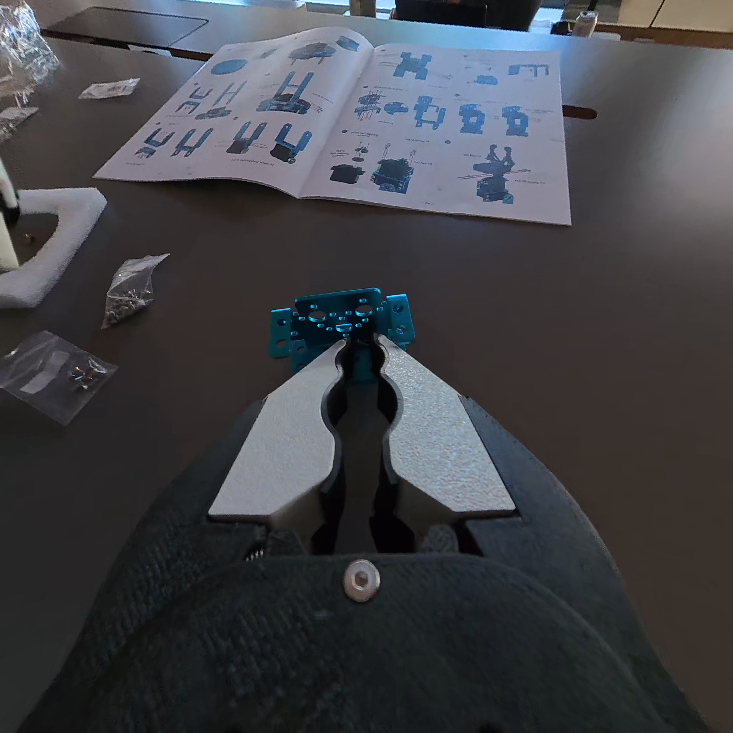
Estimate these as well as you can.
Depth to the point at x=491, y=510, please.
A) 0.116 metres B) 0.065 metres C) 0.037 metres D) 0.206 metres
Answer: B
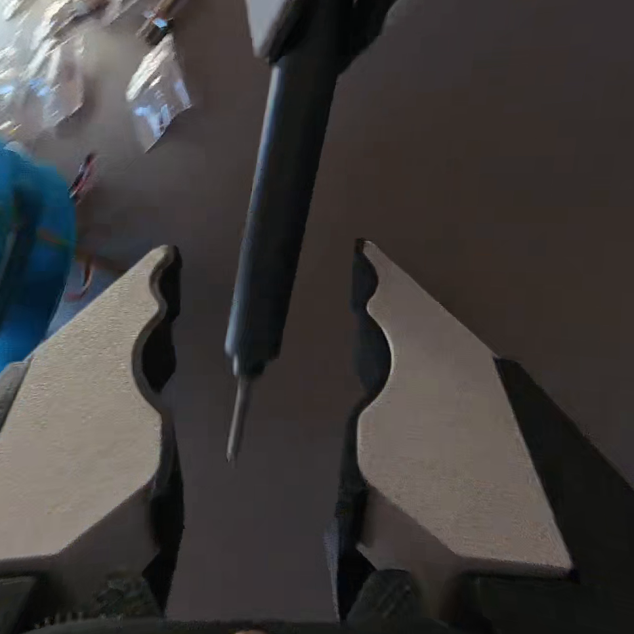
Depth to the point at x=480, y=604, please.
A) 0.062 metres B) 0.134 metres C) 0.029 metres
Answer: A
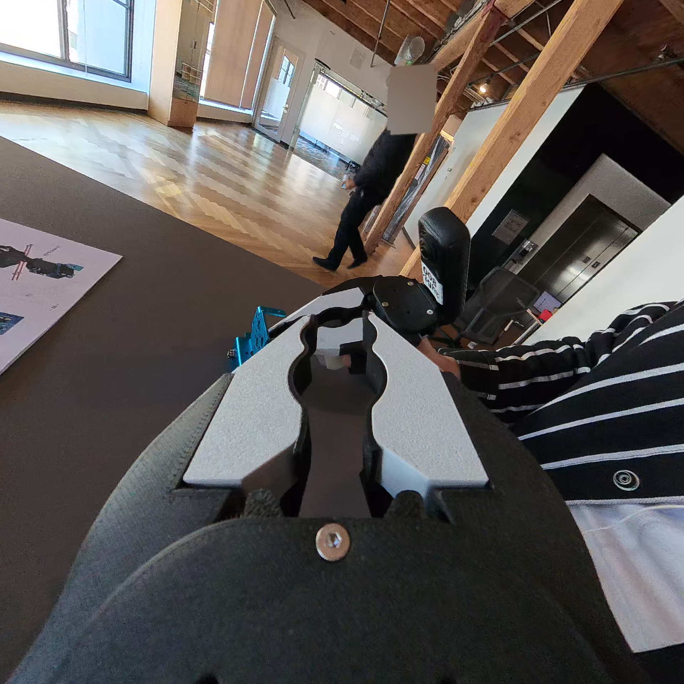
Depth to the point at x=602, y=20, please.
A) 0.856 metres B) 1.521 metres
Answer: B
